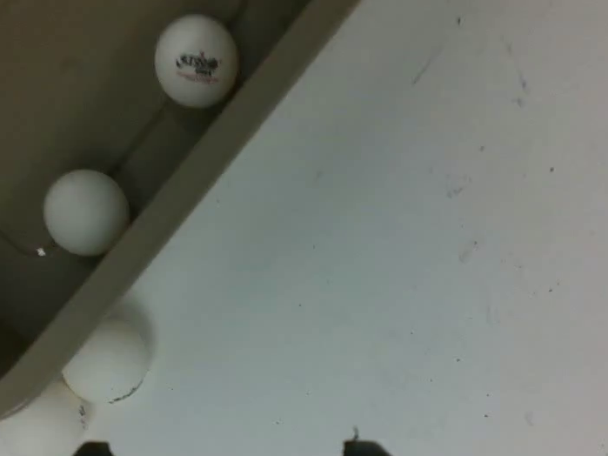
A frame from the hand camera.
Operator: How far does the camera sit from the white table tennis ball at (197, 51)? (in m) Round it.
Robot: About 0.36 m
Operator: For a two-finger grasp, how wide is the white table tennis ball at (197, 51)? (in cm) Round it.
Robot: About 4 cm
